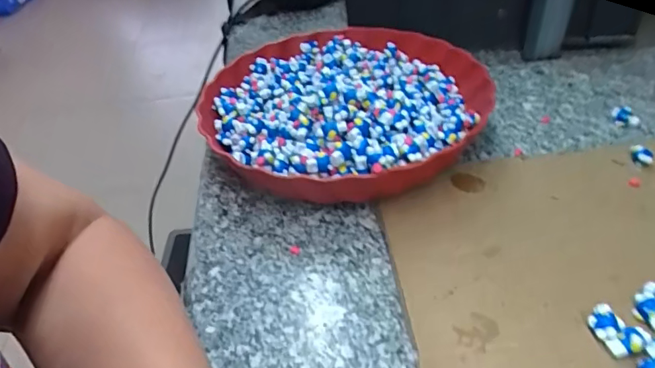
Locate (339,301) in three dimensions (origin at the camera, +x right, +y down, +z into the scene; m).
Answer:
(0.008, 0.075, 0.318)

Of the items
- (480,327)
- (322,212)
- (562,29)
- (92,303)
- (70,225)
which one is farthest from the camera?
(562,29)

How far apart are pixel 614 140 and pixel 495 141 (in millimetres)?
103

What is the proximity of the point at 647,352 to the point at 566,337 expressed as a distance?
0.04m

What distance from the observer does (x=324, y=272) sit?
33.7 cm

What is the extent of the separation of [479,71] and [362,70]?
11.7 cm

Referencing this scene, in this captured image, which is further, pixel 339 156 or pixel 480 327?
pixel 339 156

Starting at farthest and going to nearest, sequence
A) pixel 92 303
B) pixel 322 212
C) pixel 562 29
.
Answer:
pixel 562 29, pixel 322 212, pixel 92 303

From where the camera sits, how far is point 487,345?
28.5 cm

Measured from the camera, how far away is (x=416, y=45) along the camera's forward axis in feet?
1.71

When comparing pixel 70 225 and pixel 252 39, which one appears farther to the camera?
pixel 252 39

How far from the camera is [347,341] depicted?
0.29 metres

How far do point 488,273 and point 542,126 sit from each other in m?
0.19

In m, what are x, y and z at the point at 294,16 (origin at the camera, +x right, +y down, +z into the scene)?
(-0.049, -0.250, 0.740)

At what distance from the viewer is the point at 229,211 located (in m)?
0.39

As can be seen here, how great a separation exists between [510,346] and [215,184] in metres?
0.26

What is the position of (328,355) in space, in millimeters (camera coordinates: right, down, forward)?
(1, 100, 288)

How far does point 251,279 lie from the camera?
33.7 cm

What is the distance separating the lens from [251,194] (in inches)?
15.76

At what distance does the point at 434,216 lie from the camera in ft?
1.19

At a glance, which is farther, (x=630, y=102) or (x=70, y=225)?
(x=630, y=102)

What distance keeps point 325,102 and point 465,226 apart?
0.458ft

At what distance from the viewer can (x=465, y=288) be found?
1.035 feet
